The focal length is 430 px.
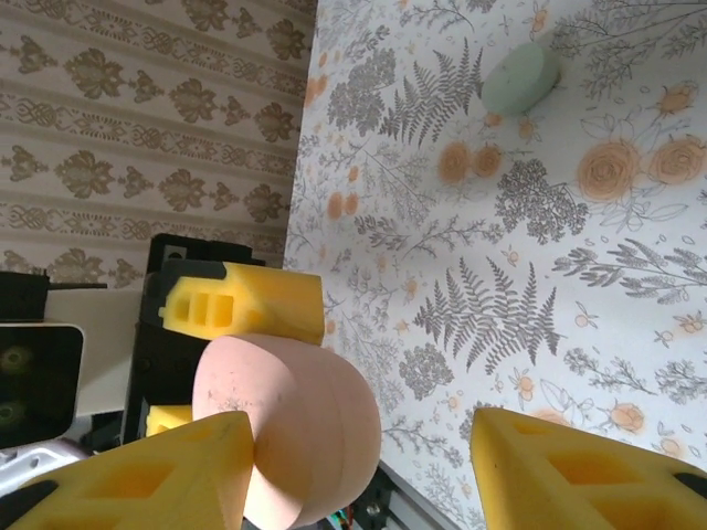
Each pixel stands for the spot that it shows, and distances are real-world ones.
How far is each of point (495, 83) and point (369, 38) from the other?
0.896ft

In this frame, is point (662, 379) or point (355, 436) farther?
point (662, 379)

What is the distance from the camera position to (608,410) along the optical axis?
280mm

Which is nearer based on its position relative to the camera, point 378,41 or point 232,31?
point 378,41

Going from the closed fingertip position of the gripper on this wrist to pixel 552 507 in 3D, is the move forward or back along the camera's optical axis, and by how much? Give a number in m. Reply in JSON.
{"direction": "back", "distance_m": 0.036}

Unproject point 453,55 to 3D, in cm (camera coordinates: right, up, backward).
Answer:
(9.5, 20.6, -42.3)

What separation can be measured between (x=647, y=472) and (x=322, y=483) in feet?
0.19

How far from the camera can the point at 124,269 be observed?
0.66 meters

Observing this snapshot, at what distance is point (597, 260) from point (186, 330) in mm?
268

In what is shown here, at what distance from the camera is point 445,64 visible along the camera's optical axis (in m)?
0.43

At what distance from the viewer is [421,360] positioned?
42.9 cm

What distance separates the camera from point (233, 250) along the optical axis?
7.67 inches

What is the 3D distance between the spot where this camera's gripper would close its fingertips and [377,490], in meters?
0.42

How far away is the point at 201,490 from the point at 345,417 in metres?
0.03

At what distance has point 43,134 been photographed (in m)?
0.58

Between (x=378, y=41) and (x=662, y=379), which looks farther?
(x=378, y=41)

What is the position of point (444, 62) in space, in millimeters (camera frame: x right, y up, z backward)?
(89, 204, -432)

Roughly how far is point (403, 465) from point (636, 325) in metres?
0.27

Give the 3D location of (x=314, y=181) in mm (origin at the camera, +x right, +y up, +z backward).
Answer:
(-64, 124, -647)

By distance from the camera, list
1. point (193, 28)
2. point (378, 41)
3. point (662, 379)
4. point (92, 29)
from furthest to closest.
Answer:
point (193, 28) → point (92, 29) → point (378, 41) → point (662, 379)

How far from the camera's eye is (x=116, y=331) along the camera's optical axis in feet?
0.58

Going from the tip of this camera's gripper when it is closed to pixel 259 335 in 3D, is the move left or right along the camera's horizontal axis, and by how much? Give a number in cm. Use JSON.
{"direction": "left", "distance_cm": 2.8}

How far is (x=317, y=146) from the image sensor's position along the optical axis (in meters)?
0.65

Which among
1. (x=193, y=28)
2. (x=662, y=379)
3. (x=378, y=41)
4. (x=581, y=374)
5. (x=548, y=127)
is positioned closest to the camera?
(x=662, y=379)

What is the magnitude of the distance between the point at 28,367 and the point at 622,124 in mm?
346

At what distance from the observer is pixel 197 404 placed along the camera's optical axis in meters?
0.12

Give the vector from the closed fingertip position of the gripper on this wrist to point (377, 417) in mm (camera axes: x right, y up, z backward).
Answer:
(4, 0, -6)
